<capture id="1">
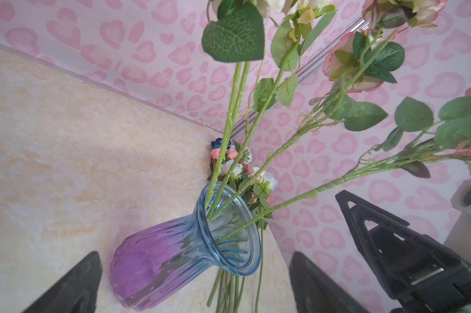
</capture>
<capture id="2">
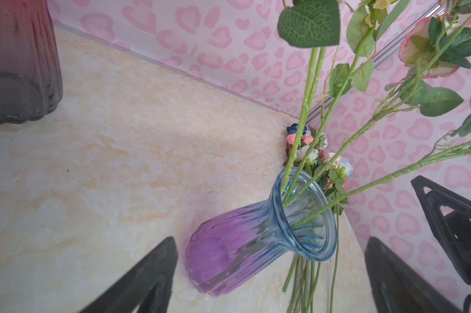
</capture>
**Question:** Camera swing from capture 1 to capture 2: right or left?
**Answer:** Left

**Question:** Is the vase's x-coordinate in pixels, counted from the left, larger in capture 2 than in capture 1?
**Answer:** Yes

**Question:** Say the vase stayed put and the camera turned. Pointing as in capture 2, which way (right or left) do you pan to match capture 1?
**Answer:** Right

